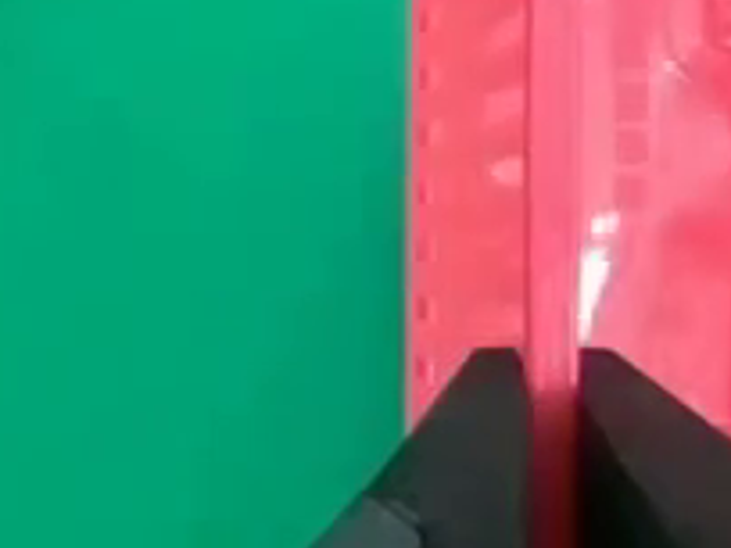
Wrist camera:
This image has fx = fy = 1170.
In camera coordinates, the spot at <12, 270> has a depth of 23.8 cm.
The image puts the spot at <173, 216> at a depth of 24.1 cm.
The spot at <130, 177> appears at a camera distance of 24.3 cm.
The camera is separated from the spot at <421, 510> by 7.3 cm.
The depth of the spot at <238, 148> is 24.5 cm.
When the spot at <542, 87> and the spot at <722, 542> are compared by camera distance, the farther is the spot at <542, 87>.
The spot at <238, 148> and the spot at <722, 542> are 18.7 cm apart.
